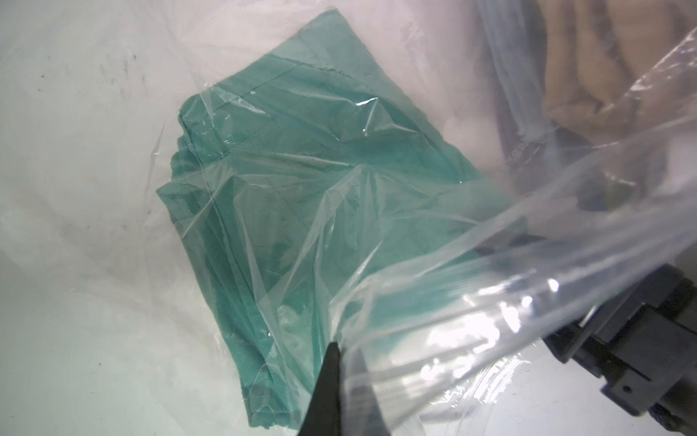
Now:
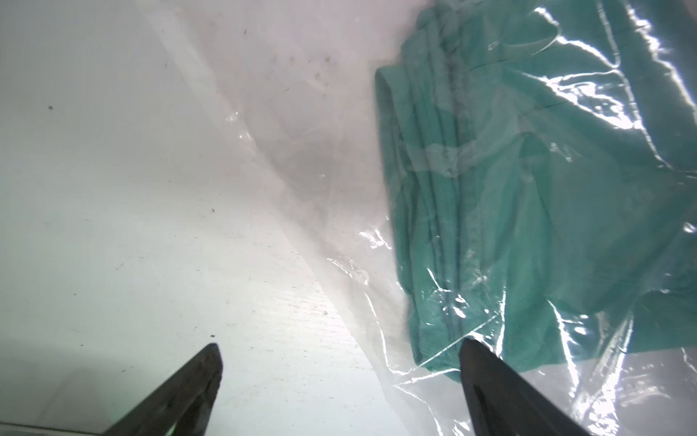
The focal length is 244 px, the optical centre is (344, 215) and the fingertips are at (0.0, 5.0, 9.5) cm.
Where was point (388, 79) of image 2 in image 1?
[167, 192]
